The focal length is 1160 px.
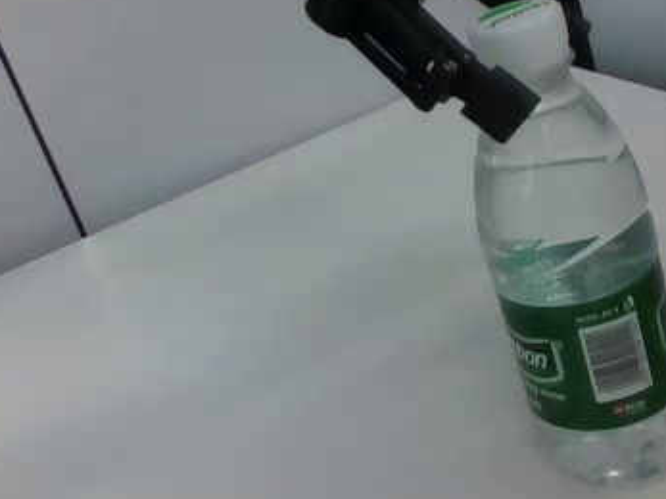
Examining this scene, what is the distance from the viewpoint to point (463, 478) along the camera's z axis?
0.460 meters

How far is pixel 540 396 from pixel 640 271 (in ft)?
0.202

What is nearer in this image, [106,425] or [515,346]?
[515,346]

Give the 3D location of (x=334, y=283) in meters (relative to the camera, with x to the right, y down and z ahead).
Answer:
(0.001, 0.019, 0.646)

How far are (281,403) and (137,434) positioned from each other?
0.074 m

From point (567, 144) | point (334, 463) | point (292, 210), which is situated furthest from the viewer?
point (292, 210)

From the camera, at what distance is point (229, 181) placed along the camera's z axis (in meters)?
0.847

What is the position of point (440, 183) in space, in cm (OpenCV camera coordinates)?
(6.8, -4.2, 72.7)

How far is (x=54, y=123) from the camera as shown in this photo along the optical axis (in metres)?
0.810

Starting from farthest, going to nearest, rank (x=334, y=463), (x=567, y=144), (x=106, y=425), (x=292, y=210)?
1. (x=292, y=210)
2. (x=106, y=425)
3. (x=334, y=463)
4. (x=567, y=144)

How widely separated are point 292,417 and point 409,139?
32.3 centimetres

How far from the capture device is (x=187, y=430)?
1.825 feet

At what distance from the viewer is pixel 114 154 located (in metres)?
0.835

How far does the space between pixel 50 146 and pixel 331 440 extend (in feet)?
1.294

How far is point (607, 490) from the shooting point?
16.87 inches

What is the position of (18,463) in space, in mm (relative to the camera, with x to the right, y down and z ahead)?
(-155, 105, 579)

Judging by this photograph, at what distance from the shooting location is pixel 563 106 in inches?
15.03

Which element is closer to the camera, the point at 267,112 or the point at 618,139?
the point at 618,139

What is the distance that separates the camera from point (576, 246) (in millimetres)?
387

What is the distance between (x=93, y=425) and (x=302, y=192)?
0.250 m

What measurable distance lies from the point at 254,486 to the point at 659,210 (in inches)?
10.32

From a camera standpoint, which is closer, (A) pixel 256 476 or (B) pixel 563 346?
(B) pixel 563 346

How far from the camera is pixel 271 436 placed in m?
0.529
